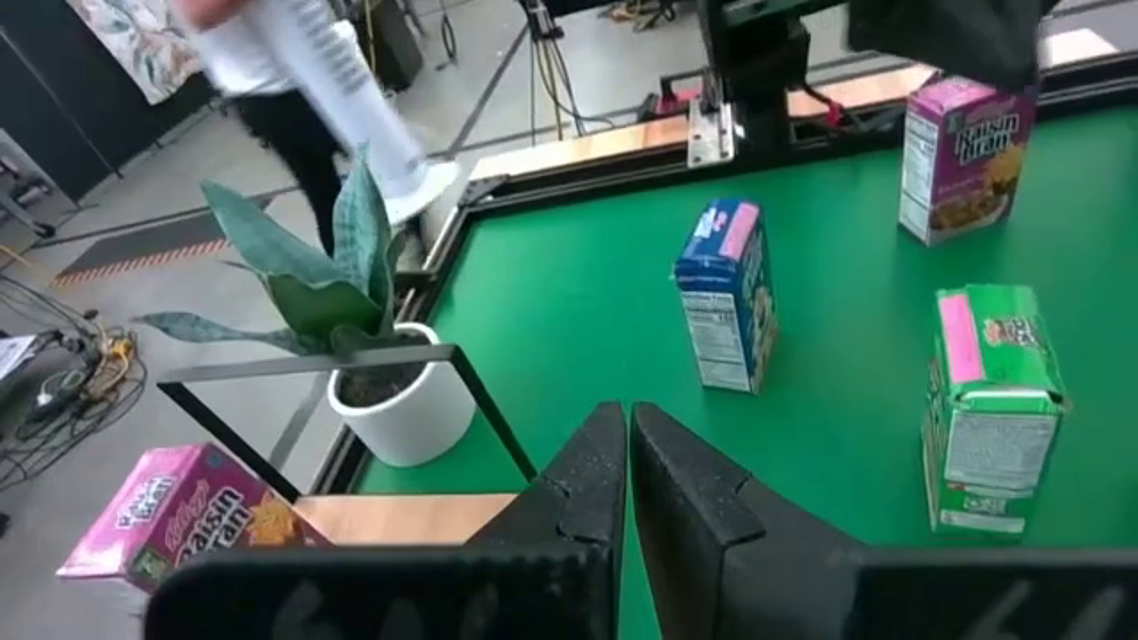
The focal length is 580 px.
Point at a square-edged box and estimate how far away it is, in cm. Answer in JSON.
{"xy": [721, 272], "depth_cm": 35.2}
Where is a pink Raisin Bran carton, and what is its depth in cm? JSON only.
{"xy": [969, 121], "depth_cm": 40.8}
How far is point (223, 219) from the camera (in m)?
0.415
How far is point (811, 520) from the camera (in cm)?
6.3
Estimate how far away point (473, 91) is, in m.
3.714
